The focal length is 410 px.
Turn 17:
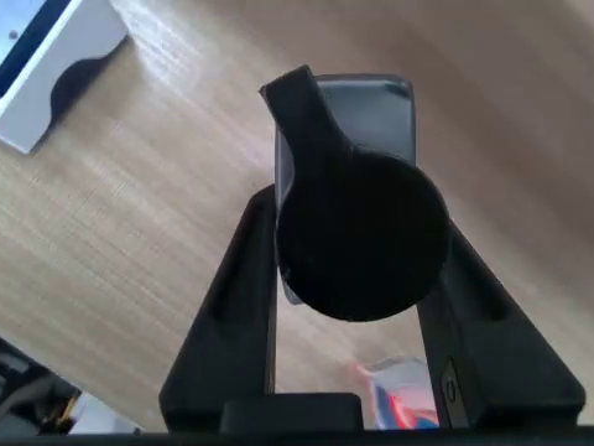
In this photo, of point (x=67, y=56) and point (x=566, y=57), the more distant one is point (x=566, y=57).
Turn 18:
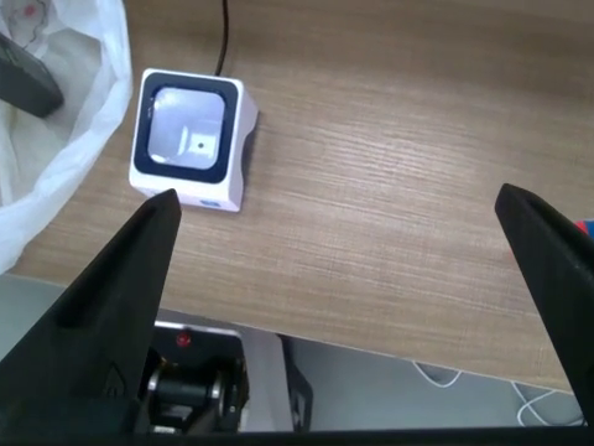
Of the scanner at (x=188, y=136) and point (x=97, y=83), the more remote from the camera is point (x=97, y=83).
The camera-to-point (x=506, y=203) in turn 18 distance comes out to 11.4 cm.
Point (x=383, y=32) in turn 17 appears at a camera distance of 32.0 cm.
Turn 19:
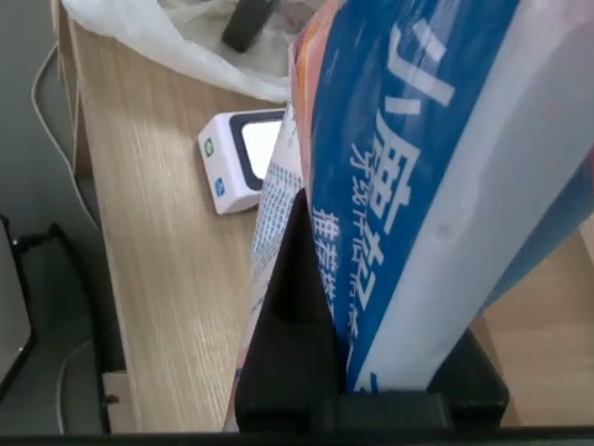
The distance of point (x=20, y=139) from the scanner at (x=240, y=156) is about 89.4 cm.
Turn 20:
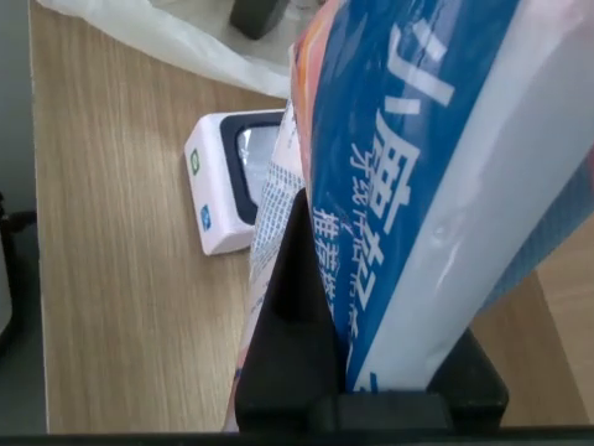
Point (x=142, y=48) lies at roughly 32.5 cm from the camera.
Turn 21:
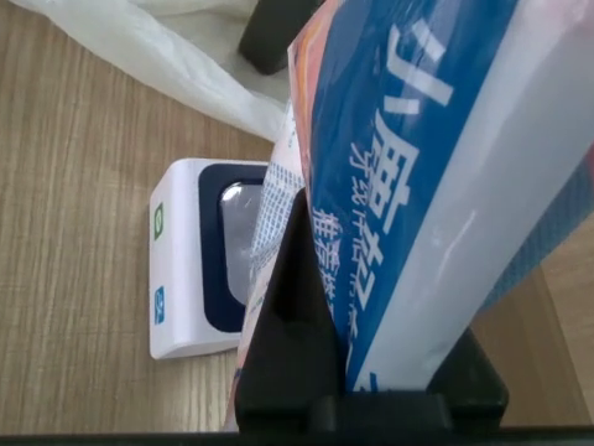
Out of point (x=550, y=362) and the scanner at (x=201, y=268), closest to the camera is the scanner at (x=201, y=268).
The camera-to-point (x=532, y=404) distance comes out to 33.1 cm.
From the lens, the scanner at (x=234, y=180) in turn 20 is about 28.3 cm away.
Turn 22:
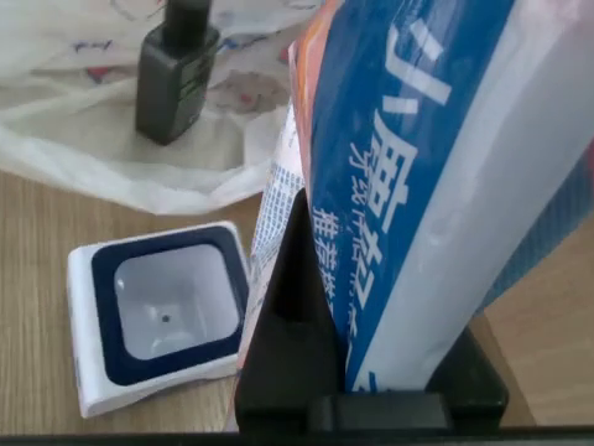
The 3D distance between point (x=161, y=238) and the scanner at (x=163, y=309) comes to 4.7 cm.
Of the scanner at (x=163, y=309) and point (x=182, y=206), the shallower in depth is the scanner at (x=163, y=309).
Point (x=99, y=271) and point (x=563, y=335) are 37.2 cm apart.
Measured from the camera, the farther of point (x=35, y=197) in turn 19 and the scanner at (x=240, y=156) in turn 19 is point (x=35, y=197) in turn 19.
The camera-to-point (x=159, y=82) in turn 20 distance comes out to 34.8 cm.
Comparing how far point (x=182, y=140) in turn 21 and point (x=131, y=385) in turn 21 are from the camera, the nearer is point (x=131, y=385) in turn 21.
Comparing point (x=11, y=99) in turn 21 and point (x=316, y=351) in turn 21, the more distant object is point (x=11, y=99) in turn 21.
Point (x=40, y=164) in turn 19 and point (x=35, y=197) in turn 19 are 9.0 cm apart.
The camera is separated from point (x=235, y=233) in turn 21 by 19.8 cm.
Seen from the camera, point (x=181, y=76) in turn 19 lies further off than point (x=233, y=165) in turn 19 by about 6.5 cm.
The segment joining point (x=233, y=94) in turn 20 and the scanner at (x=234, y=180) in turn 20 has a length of 12.8 cm.
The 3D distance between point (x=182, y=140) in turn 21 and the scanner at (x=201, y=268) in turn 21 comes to 11.8 cm.
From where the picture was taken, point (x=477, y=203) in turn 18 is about 39.6 cm away.
